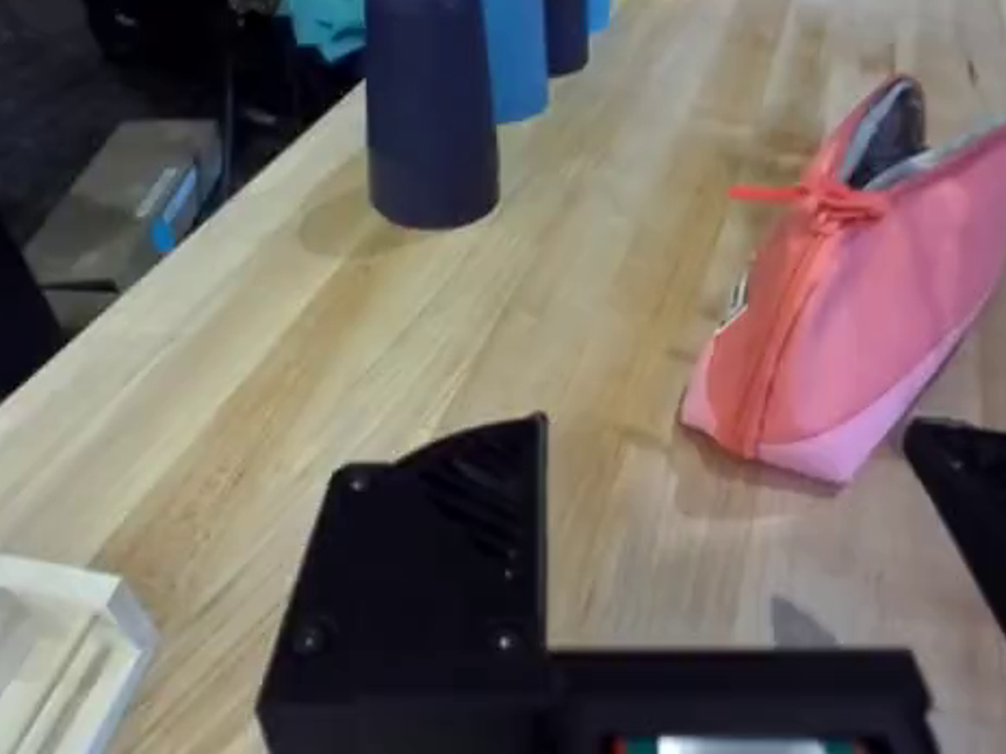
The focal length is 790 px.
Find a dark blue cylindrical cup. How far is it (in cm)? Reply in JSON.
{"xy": [430, 128], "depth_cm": 40.4}
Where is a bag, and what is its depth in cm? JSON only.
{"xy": [872, 276], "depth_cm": 29.6}
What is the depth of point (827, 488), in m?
0.328
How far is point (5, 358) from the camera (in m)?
1.318
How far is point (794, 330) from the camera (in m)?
0.290
